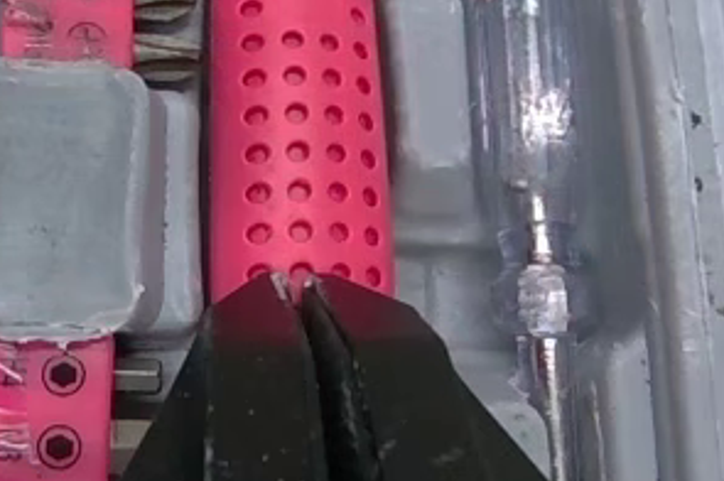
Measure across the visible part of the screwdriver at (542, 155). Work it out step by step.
Physical span ≈ 1.0 cm
Opposite edges: (490, 159), (575, 153)
Apparent span = √((575 − 490)² + (159 − 153)²) = 85 px
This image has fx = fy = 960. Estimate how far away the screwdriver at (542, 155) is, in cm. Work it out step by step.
Distance = focal length × physical span / apparent span = 960 × 1.0 / 85 = 11.3 cm
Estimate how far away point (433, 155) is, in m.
0.12
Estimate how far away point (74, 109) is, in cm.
11.0
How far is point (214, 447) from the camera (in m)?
0.07
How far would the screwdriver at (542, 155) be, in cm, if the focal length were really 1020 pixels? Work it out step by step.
Distance = focal length × physical span / apparent span = 1020 × 1.0 / 85 = 12.0 cm
